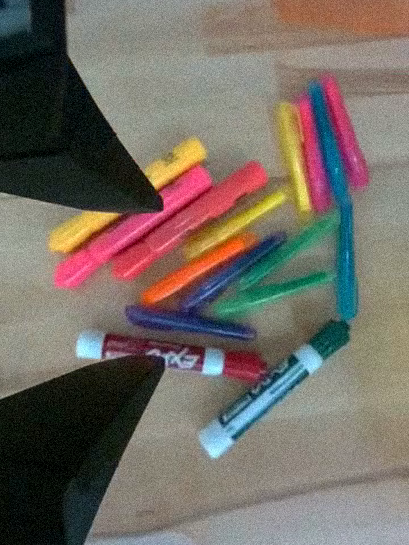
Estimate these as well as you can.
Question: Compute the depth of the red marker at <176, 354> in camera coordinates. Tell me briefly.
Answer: I'd say 9.3 inches.

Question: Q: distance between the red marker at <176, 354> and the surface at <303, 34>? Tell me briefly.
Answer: Roughly 9.9 inches in a straight line.

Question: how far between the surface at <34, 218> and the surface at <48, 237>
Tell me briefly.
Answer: approx 0.7 inches

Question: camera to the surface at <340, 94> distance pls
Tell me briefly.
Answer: It's roughly 10.3 inches from the lens.

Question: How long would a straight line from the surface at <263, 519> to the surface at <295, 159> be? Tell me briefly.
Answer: My estimate is 9.5 inches.

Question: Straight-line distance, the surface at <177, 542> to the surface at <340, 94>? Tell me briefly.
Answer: Looks like 12.6 inches.

